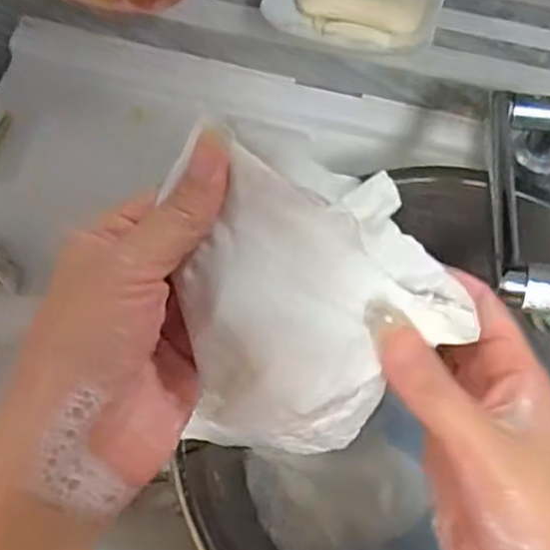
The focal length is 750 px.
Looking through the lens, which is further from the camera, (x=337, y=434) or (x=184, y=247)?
(x=337, y=434)

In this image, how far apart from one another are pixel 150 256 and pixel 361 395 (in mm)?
110

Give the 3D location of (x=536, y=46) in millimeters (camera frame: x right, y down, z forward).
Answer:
(205, -179, 592)

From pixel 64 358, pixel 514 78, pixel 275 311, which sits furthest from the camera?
pixel 514 78

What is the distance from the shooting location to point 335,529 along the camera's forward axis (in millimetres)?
608

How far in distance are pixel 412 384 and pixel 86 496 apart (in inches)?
4.55

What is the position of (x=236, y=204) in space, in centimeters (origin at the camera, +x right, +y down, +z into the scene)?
(-1.4, -2.5, 26.6)

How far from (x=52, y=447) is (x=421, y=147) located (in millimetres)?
528

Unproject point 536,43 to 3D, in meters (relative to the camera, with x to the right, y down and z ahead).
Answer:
(0.204, -0.181, 0.590)

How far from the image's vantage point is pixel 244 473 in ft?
2.048

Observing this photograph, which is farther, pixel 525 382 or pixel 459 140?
pixel 459 140

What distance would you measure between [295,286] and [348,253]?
0.023m

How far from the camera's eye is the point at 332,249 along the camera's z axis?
272mm

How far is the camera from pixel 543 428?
277 mm

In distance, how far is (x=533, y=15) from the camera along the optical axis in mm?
571

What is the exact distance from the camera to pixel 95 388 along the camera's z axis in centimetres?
23.5

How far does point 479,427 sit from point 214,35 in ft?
1.758

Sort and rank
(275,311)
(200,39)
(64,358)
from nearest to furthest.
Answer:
1. (64,358)
2. (275,311)
3. (200,39)

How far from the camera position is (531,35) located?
0.586 metres

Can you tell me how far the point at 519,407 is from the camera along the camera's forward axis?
27.6 centimetres

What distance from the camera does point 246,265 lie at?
10.40 inches

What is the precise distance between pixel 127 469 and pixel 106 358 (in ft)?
0.131

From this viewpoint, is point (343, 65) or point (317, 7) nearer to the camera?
point (317, 7)
